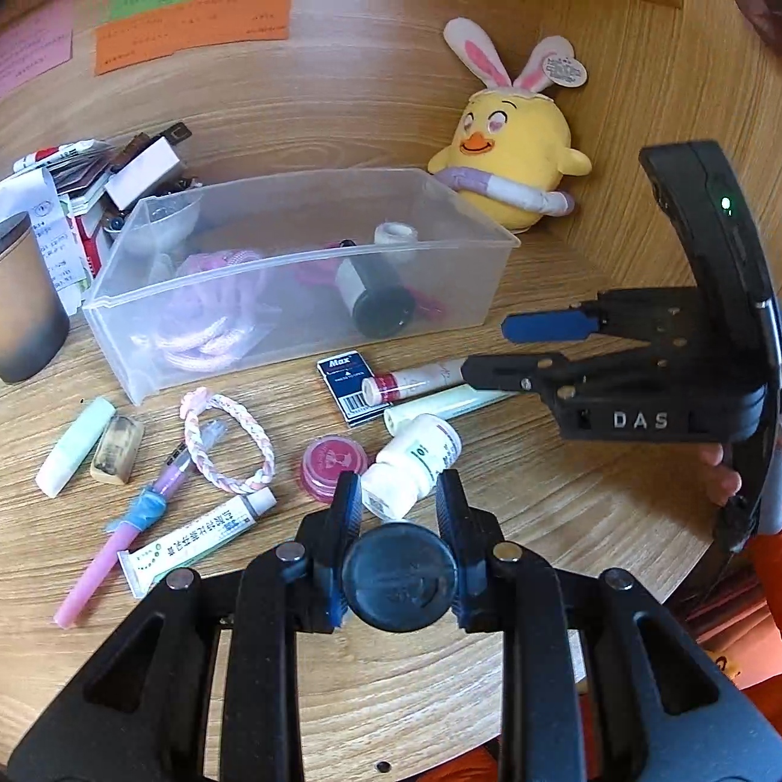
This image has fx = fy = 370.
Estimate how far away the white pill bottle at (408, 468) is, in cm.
16.8
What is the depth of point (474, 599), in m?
0.072
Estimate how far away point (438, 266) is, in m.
0.209
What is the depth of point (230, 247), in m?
0.291
